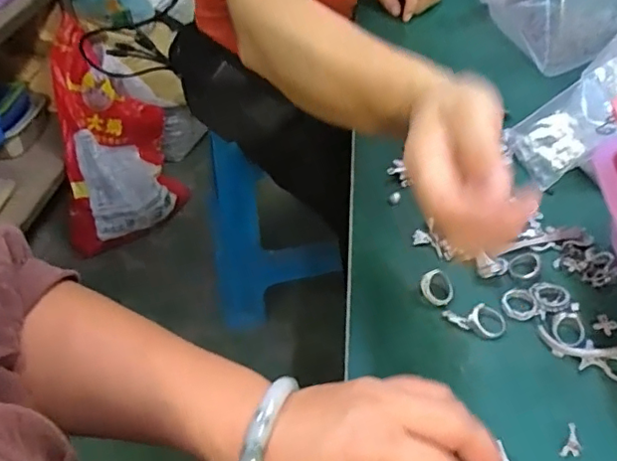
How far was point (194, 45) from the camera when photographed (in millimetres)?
848

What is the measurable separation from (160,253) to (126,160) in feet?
0.912

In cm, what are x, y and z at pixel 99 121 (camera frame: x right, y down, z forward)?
(-56.8, -29.5, 151.7)

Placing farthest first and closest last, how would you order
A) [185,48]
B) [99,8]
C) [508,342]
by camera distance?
[99,8] > [185,48] > [508,342]

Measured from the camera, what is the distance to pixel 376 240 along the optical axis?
466mm

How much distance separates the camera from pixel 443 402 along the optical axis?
0.908 ft

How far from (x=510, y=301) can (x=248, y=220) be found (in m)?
0.827

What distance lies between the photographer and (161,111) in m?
1.631

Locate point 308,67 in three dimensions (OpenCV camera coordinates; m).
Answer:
(0.000, -0.123, 0.421)

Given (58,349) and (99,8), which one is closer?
(58,349)

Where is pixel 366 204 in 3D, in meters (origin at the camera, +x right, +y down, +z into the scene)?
(0.052, -0.024, 0.501)

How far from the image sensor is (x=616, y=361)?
1.205 feet

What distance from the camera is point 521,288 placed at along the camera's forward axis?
0.416 meters

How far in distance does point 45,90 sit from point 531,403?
1.540m

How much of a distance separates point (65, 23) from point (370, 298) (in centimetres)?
132.0

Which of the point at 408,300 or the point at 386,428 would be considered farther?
the point at 408,300

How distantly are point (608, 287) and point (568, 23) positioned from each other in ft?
1.385

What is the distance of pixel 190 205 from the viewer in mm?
1625

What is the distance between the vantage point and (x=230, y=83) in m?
0.812

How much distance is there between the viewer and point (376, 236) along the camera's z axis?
470 millimetres

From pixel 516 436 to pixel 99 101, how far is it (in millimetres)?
1437

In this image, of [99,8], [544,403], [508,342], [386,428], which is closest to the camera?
[386,428]
